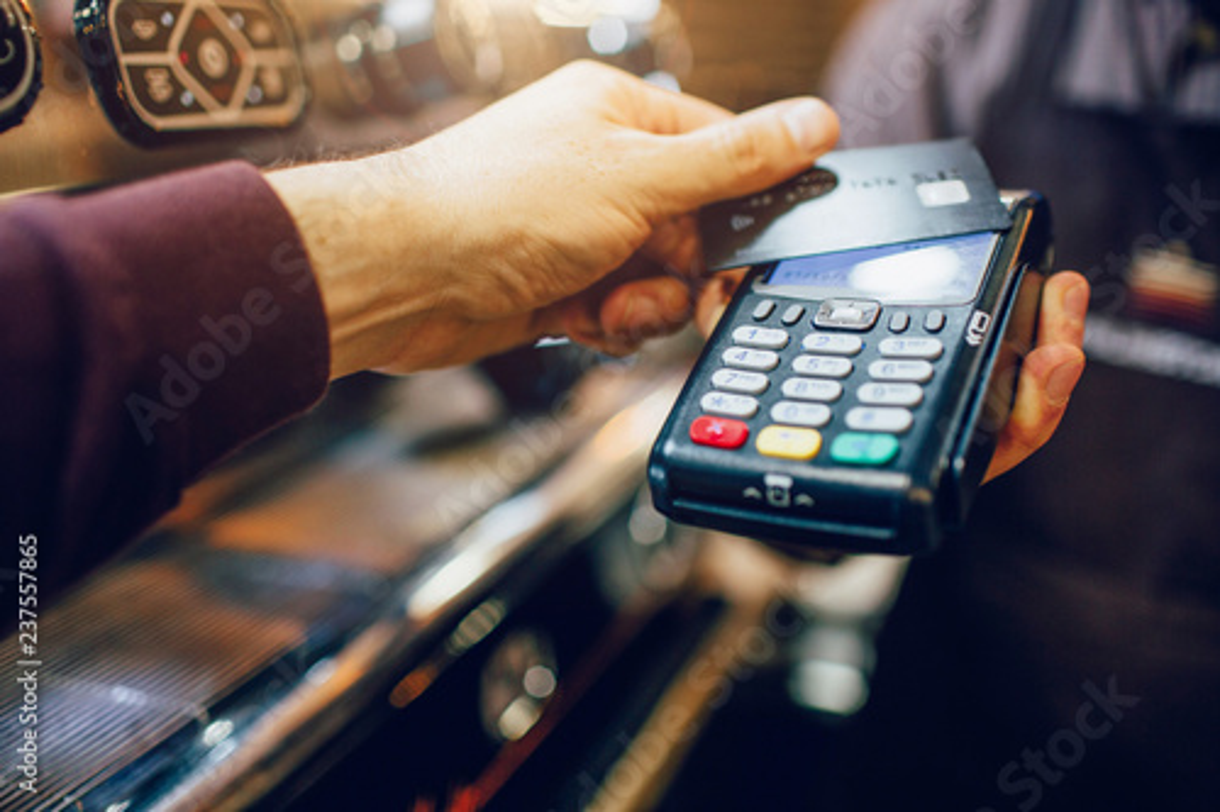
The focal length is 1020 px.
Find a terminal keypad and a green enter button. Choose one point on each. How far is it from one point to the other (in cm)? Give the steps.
Terminal keypad: at (823, 381), depth ≈ 27.9 cm
Green enter button: at (864, 449), depth ≈ 25.2 cm
Gap across the image ≈ 1.8 cm
Depth gap = 27.9 - 25.2 = 2.7 cm
Total distance = sqrt(gap across the image^2 + depth gap^2) = sqrt(1.8^2 + 2.7^2) = 3.2 cm
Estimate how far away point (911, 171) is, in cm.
32.6
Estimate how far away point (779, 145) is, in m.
0.33
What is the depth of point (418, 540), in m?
0.38
